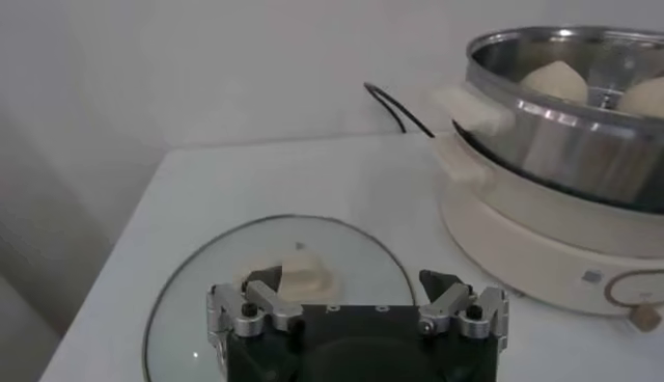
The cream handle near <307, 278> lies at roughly 35.3cm from the camera.
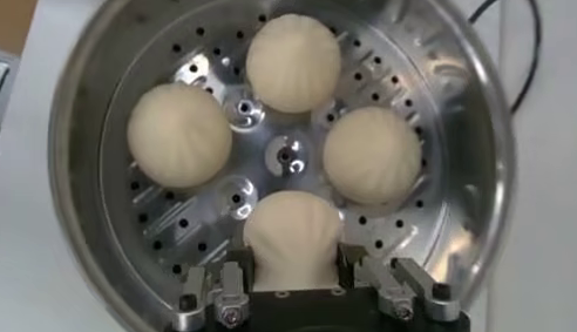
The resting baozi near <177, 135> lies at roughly 26.0cm from the camera.
